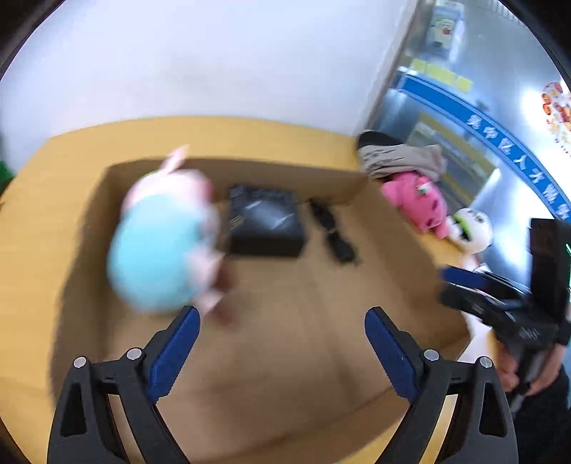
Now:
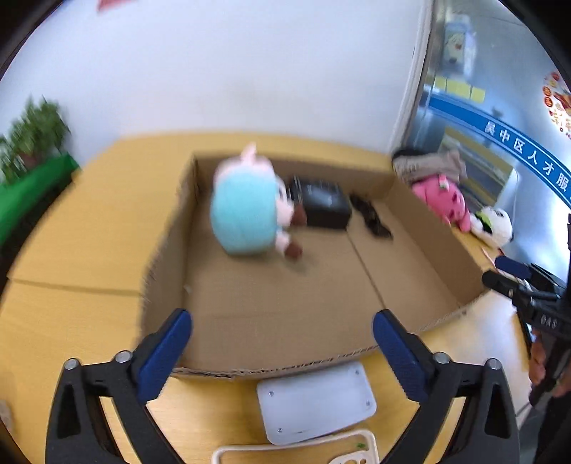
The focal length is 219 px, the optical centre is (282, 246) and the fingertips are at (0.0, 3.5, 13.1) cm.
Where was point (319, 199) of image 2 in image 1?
[263, 221]
